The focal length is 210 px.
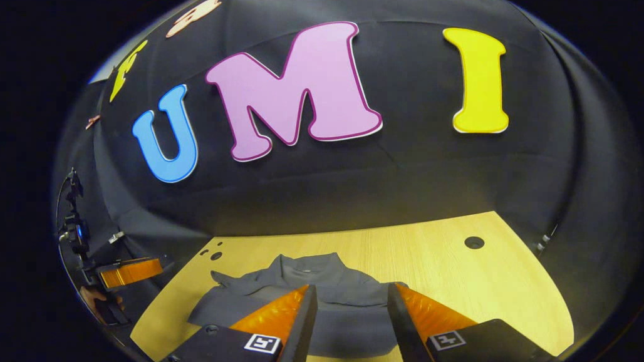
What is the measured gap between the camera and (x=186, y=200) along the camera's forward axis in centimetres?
59.1

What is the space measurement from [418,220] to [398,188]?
153mm

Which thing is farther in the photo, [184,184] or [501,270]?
[184,184]

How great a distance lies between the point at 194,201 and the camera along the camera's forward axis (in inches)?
23.25

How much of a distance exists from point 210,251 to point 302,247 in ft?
1.373

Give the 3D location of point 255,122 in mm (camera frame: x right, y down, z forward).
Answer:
(-151, -149, 416)

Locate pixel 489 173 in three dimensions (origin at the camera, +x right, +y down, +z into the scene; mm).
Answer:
(446, -39, 404)

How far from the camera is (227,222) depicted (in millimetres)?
641

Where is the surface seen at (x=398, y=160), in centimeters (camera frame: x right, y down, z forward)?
(17.2, -5.6, 43.3)

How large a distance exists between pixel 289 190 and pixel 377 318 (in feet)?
1.305

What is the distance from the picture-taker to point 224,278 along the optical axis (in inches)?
19.63

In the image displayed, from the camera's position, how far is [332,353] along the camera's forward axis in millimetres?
220

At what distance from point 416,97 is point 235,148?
424mm

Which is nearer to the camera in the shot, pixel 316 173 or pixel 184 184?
pixel 316 173

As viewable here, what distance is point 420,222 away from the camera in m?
0.535

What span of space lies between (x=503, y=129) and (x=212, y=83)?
0.714 meters

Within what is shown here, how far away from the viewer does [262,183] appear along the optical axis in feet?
1.691

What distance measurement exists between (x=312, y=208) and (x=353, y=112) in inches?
12.28

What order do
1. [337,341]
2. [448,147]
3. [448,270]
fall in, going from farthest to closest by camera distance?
[448,147] > [448,270] > [337,341]

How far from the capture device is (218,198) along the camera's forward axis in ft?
1.866

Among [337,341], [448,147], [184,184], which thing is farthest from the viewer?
[184,184]

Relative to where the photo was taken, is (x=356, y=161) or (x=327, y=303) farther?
(x=356, y=161)

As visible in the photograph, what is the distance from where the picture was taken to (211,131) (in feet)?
1.450
